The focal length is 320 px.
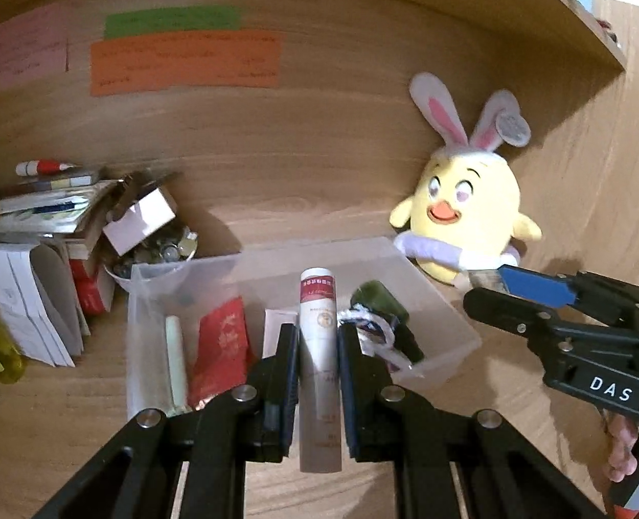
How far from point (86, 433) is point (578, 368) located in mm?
327

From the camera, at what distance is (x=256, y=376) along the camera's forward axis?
0.091 metres

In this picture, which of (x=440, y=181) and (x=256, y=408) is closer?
(x=256, y=408)

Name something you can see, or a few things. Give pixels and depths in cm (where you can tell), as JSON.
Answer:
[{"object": "red packet", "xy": [223, 348], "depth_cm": 25.4}, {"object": "dark green jar", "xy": [379, 302], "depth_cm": 30.1}, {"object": "yellow chick toy", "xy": [465, 220], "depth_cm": 33.7}, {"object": "white tube", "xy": [318, 362], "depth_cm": 11.2}, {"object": "clear plastic bin", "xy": [442, 332]}]

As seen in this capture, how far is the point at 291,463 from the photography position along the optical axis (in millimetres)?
202

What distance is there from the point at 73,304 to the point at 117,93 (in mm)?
220

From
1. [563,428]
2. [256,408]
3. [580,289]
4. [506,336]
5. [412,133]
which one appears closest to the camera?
[256,408]

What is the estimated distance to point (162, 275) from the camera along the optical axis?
0.258 m

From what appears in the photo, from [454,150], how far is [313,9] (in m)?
0.241

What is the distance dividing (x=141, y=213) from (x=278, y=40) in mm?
230

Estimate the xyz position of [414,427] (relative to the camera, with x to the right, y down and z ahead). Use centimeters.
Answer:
(2.2, 3.9, 6.3)

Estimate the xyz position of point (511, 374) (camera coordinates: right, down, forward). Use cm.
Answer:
(21.4, 13.0, 28.6)

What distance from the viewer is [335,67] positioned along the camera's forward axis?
1.034ft

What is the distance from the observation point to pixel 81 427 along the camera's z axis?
0.179 metres

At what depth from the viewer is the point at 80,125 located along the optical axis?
0.245 meters

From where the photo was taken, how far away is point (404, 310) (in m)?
0.298

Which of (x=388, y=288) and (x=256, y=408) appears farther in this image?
(x=388, y=288)

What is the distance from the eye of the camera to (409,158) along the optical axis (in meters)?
0.422
